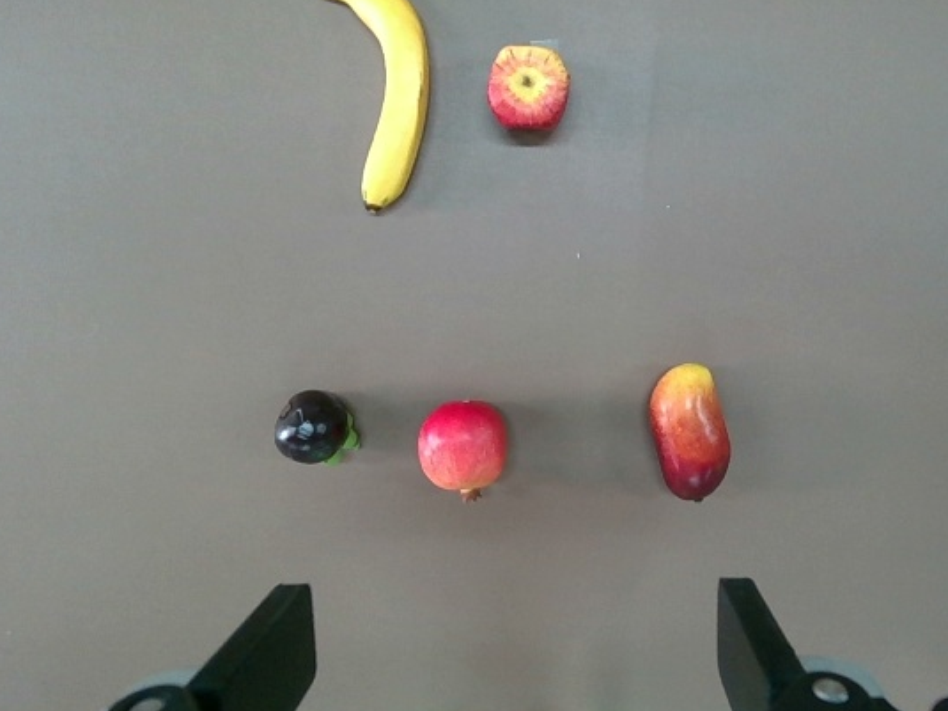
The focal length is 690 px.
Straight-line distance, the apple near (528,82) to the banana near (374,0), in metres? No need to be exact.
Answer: 0.14m.
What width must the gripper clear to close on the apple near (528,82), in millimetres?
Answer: 60mm.
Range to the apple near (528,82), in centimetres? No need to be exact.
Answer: 52cm.
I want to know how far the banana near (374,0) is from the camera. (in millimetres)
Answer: 543mm.
